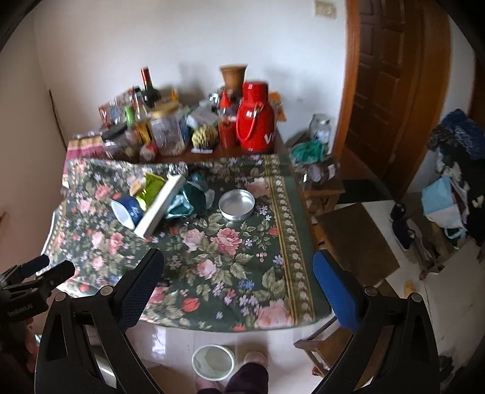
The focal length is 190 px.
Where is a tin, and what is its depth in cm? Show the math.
Location: (237, 204)
Edge pixels: (218, 205), (254, 205)
Span in pixels = 254 - 218 = 36 px
Physical span ≈ 7.3 cm
Distance = focal length · physical span / span in pixels = 190 · 7.3 / 36 = 38.5 cm
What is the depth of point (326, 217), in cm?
64.9
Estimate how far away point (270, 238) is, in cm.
32.7
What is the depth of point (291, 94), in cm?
68.0
